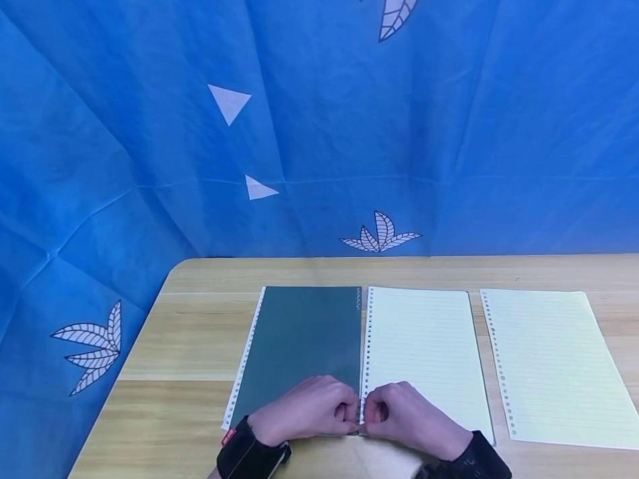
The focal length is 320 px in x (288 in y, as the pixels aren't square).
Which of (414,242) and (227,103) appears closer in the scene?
(227,103)

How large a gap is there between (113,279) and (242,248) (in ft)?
0.696

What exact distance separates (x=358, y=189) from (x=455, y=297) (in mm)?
280

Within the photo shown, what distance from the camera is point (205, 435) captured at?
46.5 cm

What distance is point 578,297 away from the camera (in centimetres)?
51.4

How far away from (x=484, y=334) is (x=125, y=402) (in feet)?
1.885

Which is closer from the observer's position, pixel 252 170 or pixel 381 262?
pixel 252 170

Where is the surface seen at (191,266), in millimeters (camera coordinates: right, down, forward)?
(-261, 62, 685)

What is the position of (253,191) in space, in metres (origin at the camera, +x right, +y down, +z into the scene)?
(-0.101, -0.083, 0.513)

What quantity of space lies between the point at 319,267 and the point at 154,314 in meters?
0.315

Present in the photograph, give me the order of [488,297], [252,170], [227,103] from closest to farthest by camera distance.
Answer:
[227,103], [252,170], [488,297]

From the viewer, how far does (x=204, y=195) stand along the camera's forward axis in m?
0.542

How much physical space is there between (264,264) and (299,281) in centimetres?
9.2

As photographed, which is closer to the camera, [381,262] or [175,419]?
[175,419]

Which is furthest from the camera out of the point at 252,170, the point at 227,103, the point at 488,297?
the point at 488,297

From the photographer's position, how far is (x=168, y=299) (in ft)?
2.095

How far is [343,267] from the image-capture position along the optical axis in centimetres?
63.3

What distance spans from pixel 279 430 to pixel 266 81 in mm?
441

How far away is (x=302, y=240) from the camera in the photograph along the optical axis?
0.609 m

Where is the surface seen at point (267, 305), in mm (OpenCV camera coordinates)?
(-94, 134, 594)

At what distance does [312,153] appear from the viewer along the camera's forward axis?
1.449ft

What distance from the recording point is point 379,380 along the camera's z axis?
1.569ft

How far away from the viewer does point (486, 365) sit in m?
0.469
